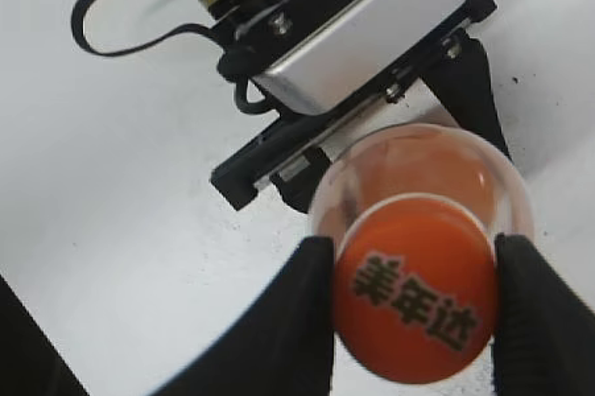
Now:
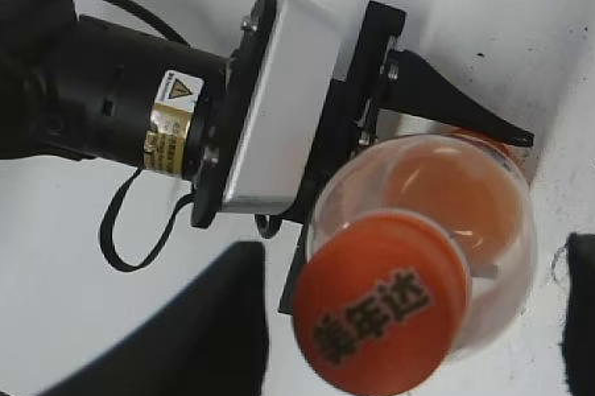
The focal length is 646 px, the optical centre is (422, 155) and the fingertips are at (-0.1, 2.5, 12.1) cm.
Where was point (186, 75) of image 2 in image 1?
out of view
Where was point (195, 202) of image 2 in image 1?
[227, 49]
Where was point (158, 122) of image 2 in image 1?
out of view
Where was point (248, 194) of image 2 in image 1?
[293, 82]
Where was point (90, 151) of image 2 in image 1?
out of view
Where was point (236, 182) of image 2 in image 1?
[290, 65]
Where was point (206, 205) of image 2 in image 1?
[246, 64]
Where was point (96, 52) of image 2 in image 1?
out of view
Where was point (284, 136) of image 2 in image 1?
[357, 54]
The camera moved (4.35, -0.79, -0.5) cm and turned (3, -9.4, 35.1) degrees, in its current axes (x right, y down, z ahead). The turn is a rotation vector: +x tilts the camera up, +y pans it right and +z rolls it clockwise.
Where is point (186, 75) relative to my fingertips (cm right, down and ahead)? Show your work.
Same point in image 1: out of view, so can't triangulate
Estimated depth ≈ 25.9 cm
Right of the camera = (x - centre x) * depth / focal length = (186 - 422) * 25.9 / 646 = -9.5 cm
Down from the camera = (y - centre y) * depth / focal length = (75 - 155) * 25.9 / 646 = -3.2 cm
From the fingertips = (right, down, depth) - fingertips = (-9.5, -3.2, 25.9) - (-0.1, 2.5, 12.1) = (-9.4, -5.7, 13.8) cm
Is that point where the fingertips would close? no
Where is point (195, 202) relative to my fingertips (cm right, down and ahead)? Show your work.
Same point in image 1: (227, 49)
Lens distortion: small
Corrected for the turn = (227, 49) rotated by (-3, 9.4, -35.1) degrees = (318, 180)
Disparity in x = 318 - 195 = 123 px
Pixels from centre = 318 - 422 = -104 px
Depth = (focal length * move right - pixels from centre * move ahead) / disparity = (646 * 4.35 - (-104) * (-0.5)) / 123 = (2810.1 - 52) / 123 = 2758.1 / 123 = 22.4 cm
Right of the camera = (x - centre x) * depth / focal length = (195 - 422) * 22.4 / 646 = -7.9 cm
Down from the camera = (y - centre y) * depth / focal length = (202 - 155) * 22.4 / 646 = 1.6 cm
From the fingertips = (right, down, depth) - fingertips = (-7.9, 1.6, 22.4) - (-0.1, 2.5, 12.1) = (-7.8, -0.9, 10.3) cm
Is that point where the fingertips would close? no
